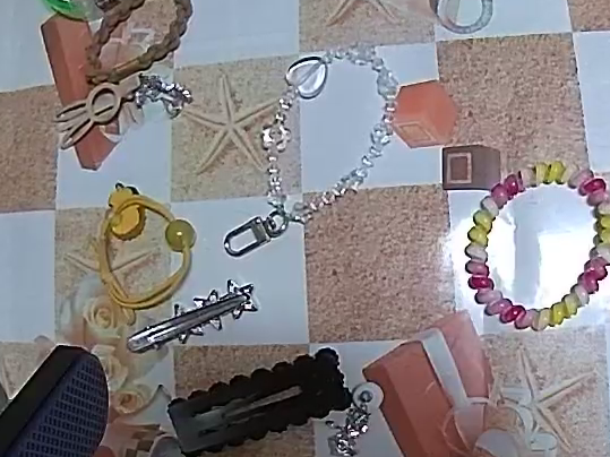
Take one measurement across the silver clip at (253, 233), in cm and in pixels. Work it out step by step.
Physical size ≈ 3.3 cm
Endpoints: (224, 249), (286, 216)
Size in the image = sqrt((286 - 224)^2 + (249 - 216)^2) = 70 px
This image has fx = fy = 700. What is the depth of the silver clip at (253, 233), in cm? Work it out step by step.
Depth = focal length * physical size / size in the image = 700 * 3.3 / 70 = 33.0 cm
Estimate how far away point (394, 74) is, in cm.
32.2
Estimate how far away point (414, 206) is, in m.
0.31
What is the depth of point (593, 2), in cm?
32.2
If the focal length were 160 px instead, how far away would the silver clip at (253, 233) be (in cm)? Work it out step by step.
Depth = focal length * physical size / size in the image = 160 * 3.3 / 70 = 7.5 cm
